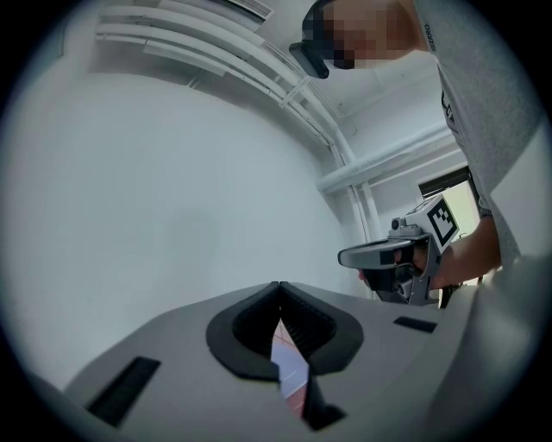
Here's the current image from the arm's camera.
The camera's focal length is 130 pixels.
i need the depth for the spot at pixel 253,108
[A] 101.7 centimetres
[B] 168.4 centimetres
[C] 61.4 centimetres
-> [A] 101.7 centimetres
Quick one: the spot at pixel 297,110 or the spot at pixel 360,208, which is farther out from the camera?
[A] the spot at pixel 360,208
[B] the spot at pixel 297,110
-> [A] the spot at pixel 360,208
How much distance separates the camera from the spot at pixel 367,178?
[A] 336.4 centimetres
[B] 195.6 centimetres
[C] 113.8 centimetres
-> [C] 113.8 centimetres
The spot at pixel 344,112: more than 60 centimetres from the lens or not?
[A] Yes
[B] No
-> [A] Yes
How far does the spot at pixel 223,159 lie from the point of view of this shot?
[A] 43.0 centimetres
[B] 69.6 centimetres
[C] 26.6 centimetres
-> [B] 69.6 centimetres
Tell me how far it is between the spot at pixel 223,159 and the spot at pixel 344,112.
[A] 378.2 centimetres
[B] 175.9 centimetres
-> [B] 175.9 centimetres
